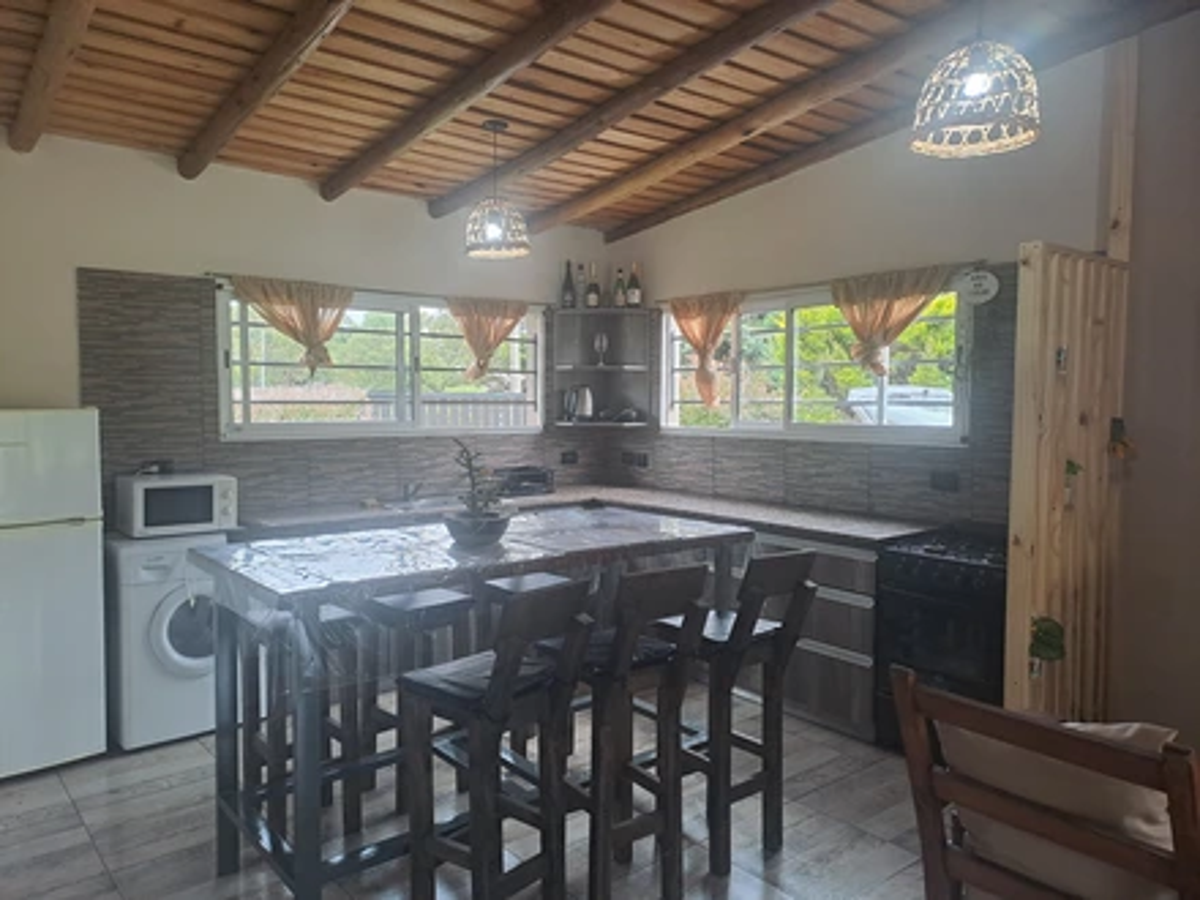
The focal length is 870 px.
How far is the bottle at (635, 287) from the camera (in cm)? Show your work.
Edge pixels: (633, 264), (634, 306)
Real size ≈ 27.5 cm
Size in the image = √((634 - 633)² + (306 - 264)²) = 42 px
Distance = focal length × real size / size in the image = 870 × 27.5 / 42 = 569.6 cm
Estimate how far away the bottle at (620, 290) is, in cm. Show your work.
Edge pixels: (619, 268), (620, 307)
Real size ≈ 25.8 cm
Size in the image = √((620 - 619)² + (307 - 268)²) = 39 px
Distance = focal length × real size / size in the image = 870 × 25.8 / 39 = 575.5 cm
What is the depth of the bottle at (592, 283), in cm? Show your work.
Edge pixels: (592, 262), (591, 308)
Real size ≈ 29.9 cm
Size in the image = √((592 - 591)² + (308 - 262)²) = 46 px
Distance = focal length × real size / size in the image = 870 × 29.9 / 46 = 565.5 cm
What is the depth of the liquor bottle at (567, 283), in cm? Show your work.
Edge pixels: (568, 260), (568, 308)
Real size ≈ 31.0 cm
Size in the image = 308 - 260 = 48 px
Distance = focal length × real size / size in the image = 870 × 31.0 / 48 = 561.9 cm
